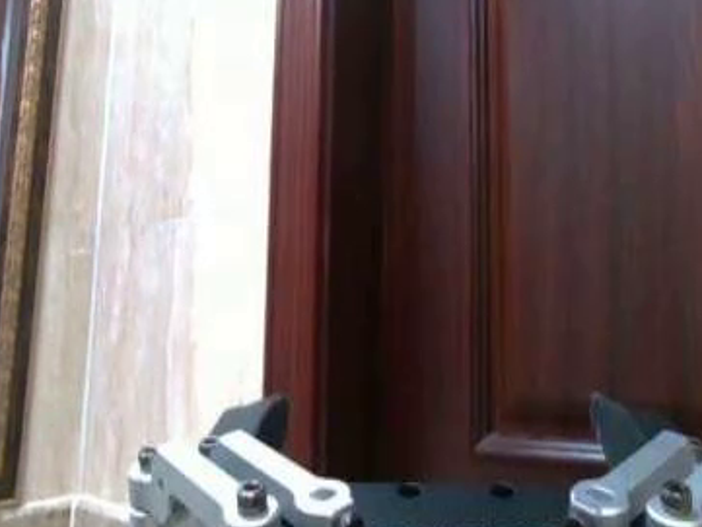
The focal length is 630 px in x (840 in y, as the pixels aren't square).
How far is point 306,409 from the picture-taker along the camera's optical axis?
635mm

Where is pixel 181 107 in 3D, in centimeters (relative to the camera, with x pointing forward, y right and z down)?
(84.8, -22.2, -15.6)

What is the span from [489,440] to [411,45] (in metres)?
0.345

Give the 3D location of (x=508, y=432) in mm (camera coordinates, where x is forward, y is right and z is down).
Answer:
(608, 155, 123)

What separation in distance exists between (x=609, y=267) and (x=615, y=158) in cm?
7.7

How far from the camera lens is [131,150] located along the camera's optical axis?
0.913 m

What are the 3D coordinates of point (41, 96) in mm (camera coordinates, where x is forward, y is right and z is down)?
(877, -415, -171)

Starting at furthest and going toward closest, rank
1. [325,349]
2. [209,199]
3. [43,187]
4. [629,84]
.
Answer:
[43,187]
[209,199]
[325,349]
[629,84]

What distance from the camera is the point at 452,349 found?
0.652m

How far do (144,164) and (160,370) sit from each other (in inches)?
8.66

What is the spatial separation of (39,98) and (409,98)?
20.20 inches

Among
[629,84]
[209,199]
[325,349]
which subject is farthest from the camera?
[209,199]

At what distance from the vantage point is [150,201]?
869 mm

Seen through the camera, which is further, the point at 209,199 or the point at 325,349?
the point at 209,199

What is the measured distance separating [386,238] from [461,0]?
21.9 centimetres

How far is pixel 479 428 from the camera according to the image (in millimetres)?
623

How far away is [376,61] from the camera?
0.725 meters

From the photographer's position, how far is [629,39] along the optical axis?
1.852 feet

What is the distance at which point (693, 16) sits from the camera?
53.0 centimetres

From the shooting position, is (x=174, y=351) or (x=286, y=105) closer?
(x=286, y=105)

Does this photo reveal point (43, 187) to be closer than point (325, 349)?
No

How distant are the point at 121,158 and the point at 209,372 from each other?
31.7 centimetres

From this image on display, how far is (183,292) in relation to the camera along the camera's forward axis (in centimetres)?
80.0
